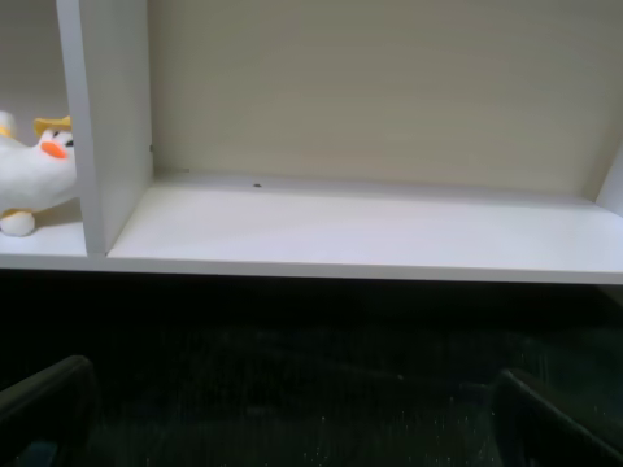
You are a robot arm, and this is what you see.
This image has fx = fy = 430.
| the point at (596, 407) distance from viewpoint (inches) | 14 |
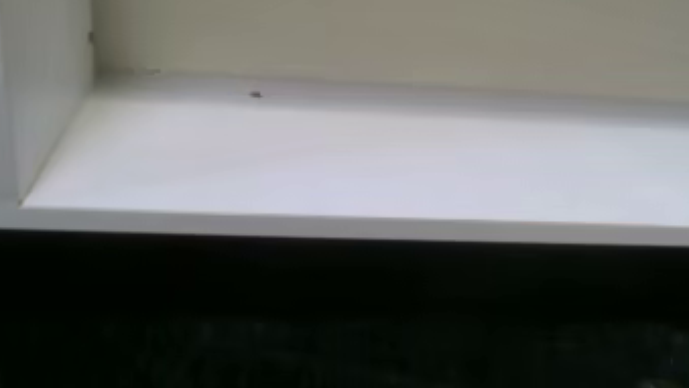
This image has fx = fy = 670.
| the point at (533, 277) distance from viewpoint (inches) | 18 |
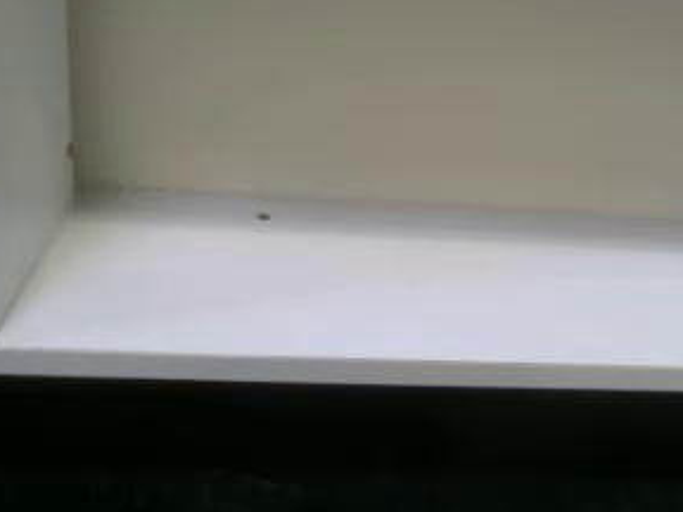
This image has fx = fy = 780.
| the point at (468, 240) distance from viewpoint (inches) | 18 |
